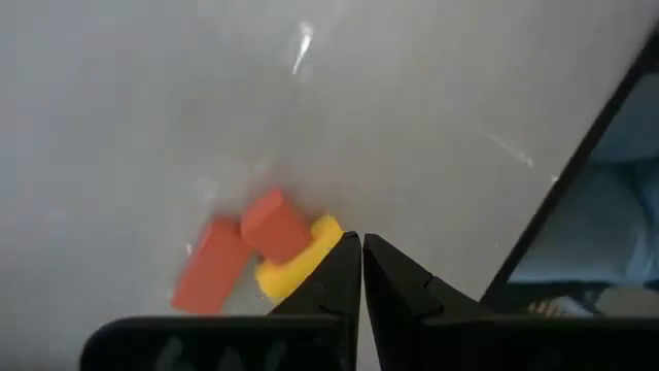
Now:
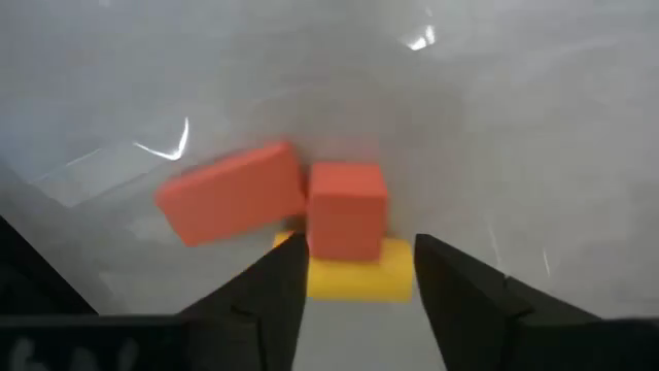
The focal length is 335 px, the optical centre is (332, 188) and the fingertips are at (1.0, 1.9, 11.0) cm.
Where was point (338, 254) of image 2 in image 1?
[285, 255]
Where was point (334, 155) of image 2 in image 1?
[249, 200]
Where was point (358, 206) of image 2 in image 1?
[273, 218]
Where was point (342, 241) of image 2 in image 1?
[283, 242]
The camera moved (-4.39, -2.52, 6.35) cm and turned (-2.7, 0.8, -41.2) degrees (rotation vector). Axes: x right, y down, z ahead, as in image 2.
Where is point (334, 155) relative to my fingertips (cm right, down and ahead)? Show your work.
Same point in image 1: (249, 200)
Lens distortion: small
Without the rotation = (249, 200) rotated by (2.7, -0.8, 41.2) degrees = (262, 126)
Parallax in x = 262 - 334 = -72 px
Pixels from centre = 262 - 332 = -70 px
Depth = (focal length · move right - pixels from centre · move ahead) / parallax = (335 · (-4.39) - (-70) · 6.35) / (-72) = (-1470.65 - (-444.5)) / (-72) = -1026.15 / (-72) = 14.3 cm
Right of the camera = (x - centre x) · depth / focal length = (334 - 332) · 14.3 / 335 = 0.1 cm
Down from the camera = (y - centre y) · depth / focal length = (155 - 188) · 14.3 / 335 = -1.4 cm
From the fingertips = (right, down, depth) - fingertips = (0.1, -1.4, 14.3) - (1.0, 1.9, 11.0) = (-0.9, -3.3, 3.3) cm
Is that point where the fingertips would close? no
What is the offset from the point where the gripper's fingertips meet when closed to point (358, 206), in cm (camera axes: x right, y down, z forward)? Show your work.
Same point in image 1: (273, 218)
Lens distortion: small
Without the rotation = (273, 218) rotated by (2.7, -0.8, 41.2) degrees = (269, 156)
Parallax in x = 269 - 358 = -89 px
Pixels from centre = 269 - 332 = -63 px
Depth = (focal length · move right - pixels from centre · move ahead) / parallax = (335 · (-4.39) - (-63) · 6.35) / (-89) = (-1470.65 - (-400.05)) / (-89) = -1070.6 / (-89) = 12.0 cm
Right of the camera = (x - centre x) · depth / focal length = (358 - 332) · 12.0 / 335 = 0.9 cm
Down from the camera = (y - centre y) · depth / focal length = (206 - 188) · 12.0 / 335 = 0.6 cm
From the fingertips = (right, down, depth) - fingertips = (0.9, 0.6, 12.0) - (1.0, 1.9, 11.0) = (-0.1, -1.3, 1.0) cm
Is that point where the fingertips would close? maybe
